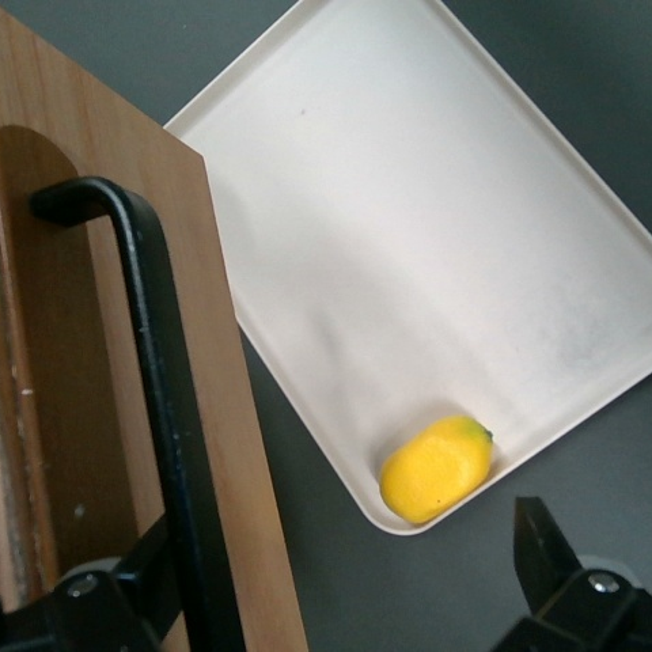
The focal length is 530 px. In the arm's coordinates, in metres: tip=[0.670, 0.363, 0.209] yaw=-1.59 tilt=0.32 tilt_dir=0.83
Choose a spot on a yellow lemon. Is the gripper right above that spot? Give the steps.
Yellow lemon: pixel (443, 462)
Where the gripper would land: (445, 431)
Offset right in the image ≈ -0.001 m
Offset up in the image ≈ -0.019 m
Image right, in the arm's axes = (cos(yaw), sin(yaw)) = (cos(-1.59), sin(-1.59)) = (-0.019, -1.000)
Image up, in the arm's axes = (-sin(yaw), cos(yaw)) = (1.000, -0.019)
Move = offset right × image right + offset up × image up = -0.001 × (-0.019, -1.000) + (-0.019) × (1.000, -0.019) = (-0.019, 0.001) m
Target = tip + move = (0.670, 0.363) + (-0.019, 0.001) = (0.651, 0.364) m
Distance to move = √((-0.019)² + 0.001²) = 0.019 m
Lined up (within 0.02 m)? 0.019 < 0.02, so yes
